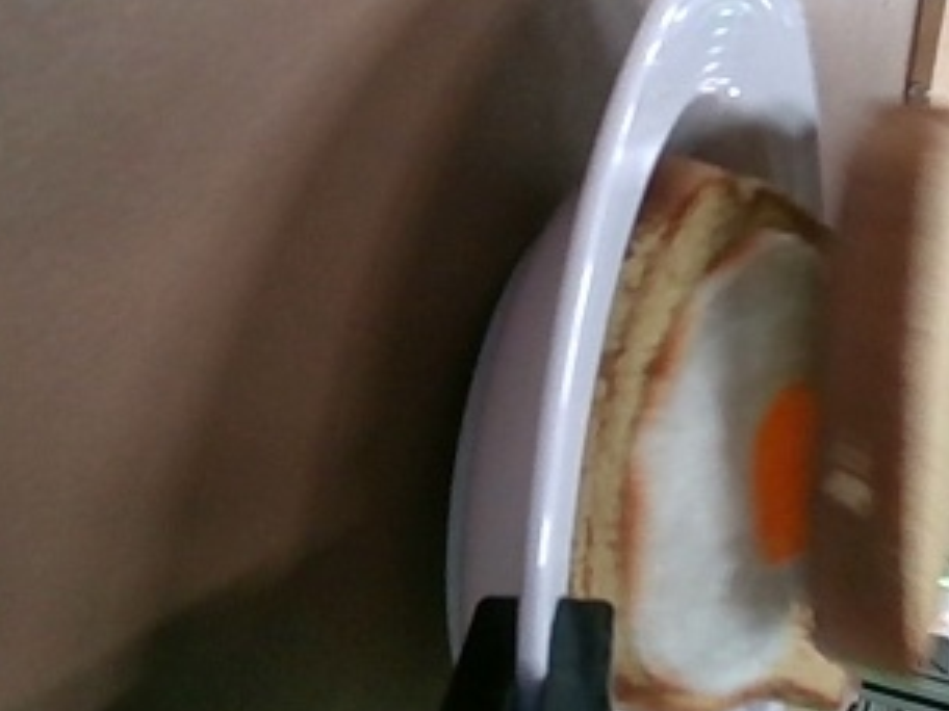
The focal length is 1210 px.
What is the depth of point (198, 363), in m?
0.134
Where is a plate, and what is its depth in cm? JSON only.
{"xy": [713, 85], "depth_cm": 21.8}
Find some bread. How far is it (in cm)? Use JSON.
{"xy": [713, 319], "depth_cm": 20.8}
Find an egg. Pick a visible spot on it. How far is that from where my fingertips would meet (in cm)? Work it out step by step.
Where the fingertips would meet: at (539, 710), depth: about 16.4 cm
Egg: at (725, 441), depth: about 21.3 cm
Forward = object depth - fingertip depth = 21.3 - 16.4 = 4.9 cm
Right of the fingertips: about 3.0 cm
Down from the fingertips: about -2.9 cm
Total distance = sqrt(forward^2 + right^2 + down^2) = sqrt(4.9^2 + 3.0^2 + (-2.9)^2) = 6.4 cm
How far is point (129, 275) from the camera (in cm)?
12.1
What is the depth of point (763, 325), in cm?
21.8
